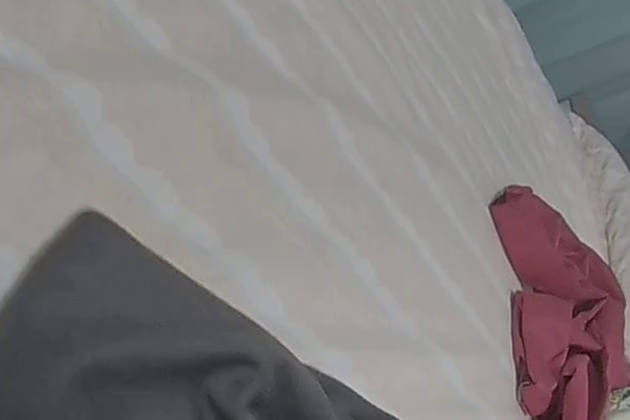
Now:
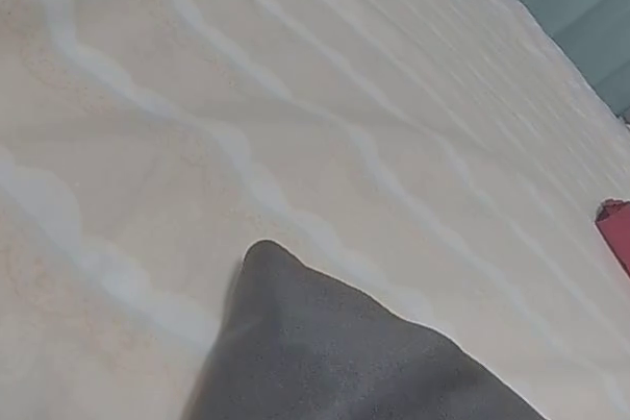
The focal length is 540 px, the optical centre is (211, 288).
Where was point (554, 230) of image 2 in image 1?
[435, 210]
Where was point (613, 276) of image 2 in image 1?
[491, 262]
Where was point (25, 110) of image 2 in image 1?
out of view
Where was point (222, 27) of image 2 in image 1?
out of view
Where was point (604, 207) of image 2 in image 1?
[504, 193]
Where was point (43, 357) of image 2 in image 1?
out of view
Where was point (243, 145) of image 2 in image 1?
[97, 100]
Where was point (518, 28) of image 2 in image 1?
out of view
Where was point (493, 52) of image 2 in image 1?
[432, 19]
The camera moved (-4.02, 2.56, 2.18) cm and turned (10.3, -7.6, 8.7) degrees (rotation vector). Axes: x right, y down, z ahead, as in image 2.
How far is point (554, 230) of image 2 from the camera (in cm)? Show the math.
In image 1: (435, 210)
Lens distortion: too large to triangulate
Depth ~ 39.7 cm
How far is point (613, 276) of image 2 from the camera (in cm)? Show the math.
In image 1: (491, 262)
Lens distortion: too large to triangulate
Depth ~ 44.9 cm
